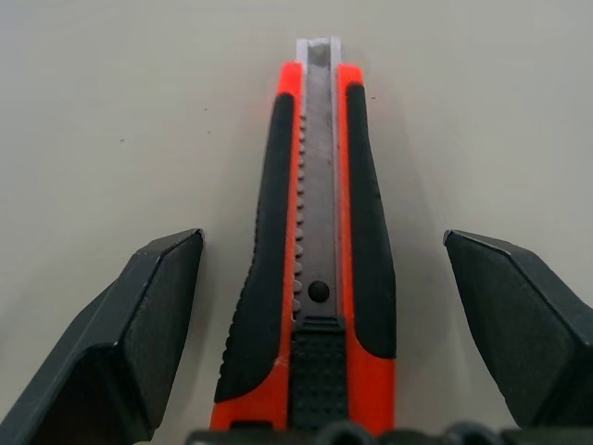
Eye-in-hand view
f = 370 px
(1) How far off is pixel (123, 293) from whoever took this picture, in metres? Digits only.
Solution: 0.065
(2) How far does pixel (202, 396) sit from pixel (123, 293), in metres? Digits only.
Solution: 0.036
(3) How far back from the lens is pixel (244, 159), in metres? Digits only.
Solution: 0.119
(4) nearer the camera? pixel (438, 171) or pixel (451, 402)
Solution: pixel (451, 402)
